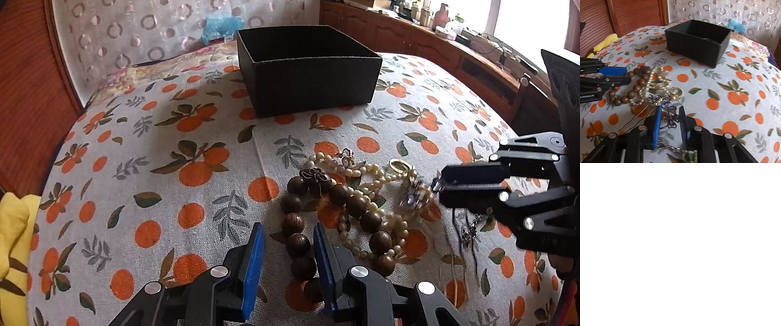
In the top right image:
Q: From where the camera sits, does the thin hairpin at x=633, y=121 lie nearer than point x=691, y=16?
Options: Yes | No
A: Yes
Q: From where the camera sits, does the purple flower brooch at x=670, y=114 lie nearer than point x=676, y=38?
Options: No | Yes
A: Yes
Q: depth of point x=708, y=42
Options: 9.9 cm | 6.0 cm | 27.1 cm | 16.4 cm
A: 16.4 cm
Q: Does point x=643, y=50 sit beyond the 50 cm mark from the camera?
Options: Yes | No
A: No
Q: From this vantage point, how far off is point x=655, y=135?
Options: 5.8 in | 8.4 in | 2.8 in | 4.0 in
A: 2.8 in
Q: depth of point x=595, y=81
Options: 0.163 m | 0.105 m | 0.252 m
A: 0.105 m
